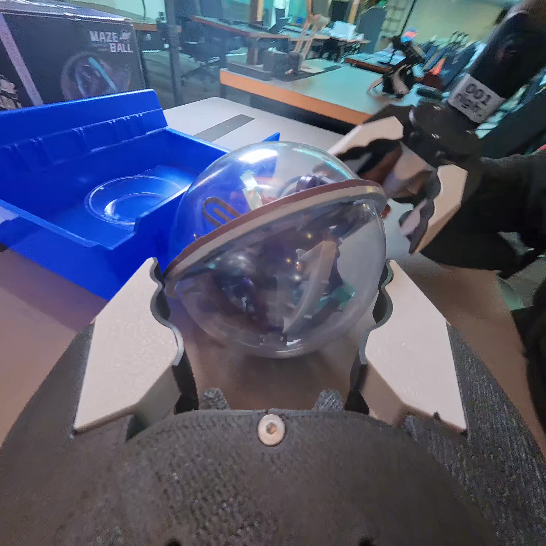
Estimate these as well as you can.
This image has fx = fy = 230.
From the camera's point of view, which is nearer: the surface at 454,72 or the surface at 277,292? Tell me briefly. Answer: That's the surface at 277,292.
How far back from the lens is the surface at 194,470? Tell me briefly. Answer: It's about 44 millimetres away.
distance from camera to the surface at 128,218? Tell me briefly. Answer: Looks like 294 millimetres.
